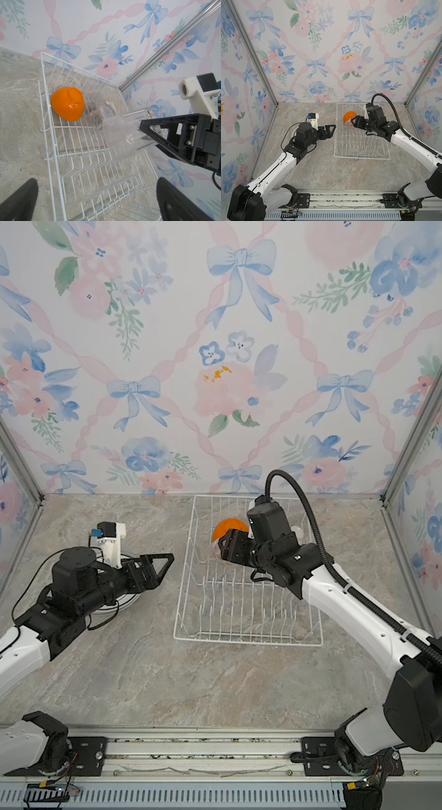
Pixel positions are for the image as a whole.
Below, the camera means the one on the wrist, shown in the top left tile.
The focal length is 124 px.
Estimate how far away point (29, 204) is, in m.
0.08
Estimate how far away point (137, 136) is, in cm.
20.9
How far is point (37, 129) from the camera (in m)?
0.34
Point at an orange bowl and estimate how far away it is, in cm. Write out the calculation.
Location: (67, 103)
Endpoints: (65, 120), (70, 87)
Apparent size = √((70 - 65)² + (120 - 87)²) = 33 px
True size ≈ 9.6 cm
Distance = focal length · true size / apparent size = 124 · 9.6 / 33 = 36.1 cm
